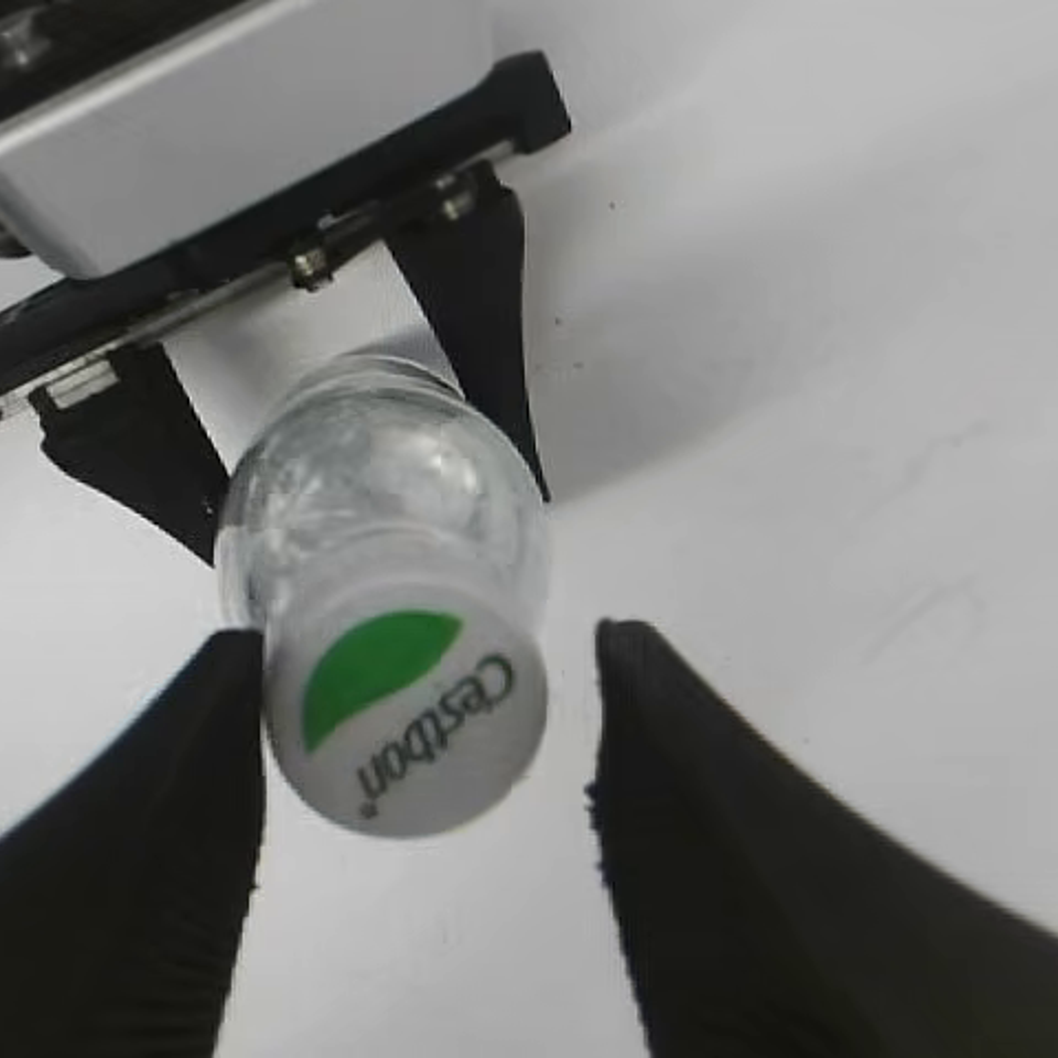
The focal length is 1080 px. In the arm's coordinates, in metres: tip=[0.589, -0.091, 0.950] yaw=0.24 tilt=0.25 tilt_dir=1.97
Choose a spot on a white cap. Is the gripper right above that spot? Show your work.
White cap: pixel (402, 719)
Spot straight below the gripper: (435, 715)
Offset right in the picture: about -0.003 m
Offset up in the picture: about 0.002 m
Picture right, in the arm's axes = (cos(yaw), sin(yaw)) = (cos(0.24), sin(0.24)) = (0.971, 0.238)
Picture up, in the arm's axes = (-sin(yaw), cos(yaw)) = (-0.238, 0.971)
Move = offset right * picture right + offset up * picture up = -0.003 * (0.971, 0.238) + 0.002 * (-0.238, 0.971) = (-0.003, 0.001) m
New position = tip + move = (0.589, -0.091) + (-0.003, 0.001) = (0.586, -0.090) m
Length of the move = sqrt((-0.003)^2 + 0.001^2) = 0.003 m
Lined up (within 0.02 m)? 0.003 < 0.02, so yes
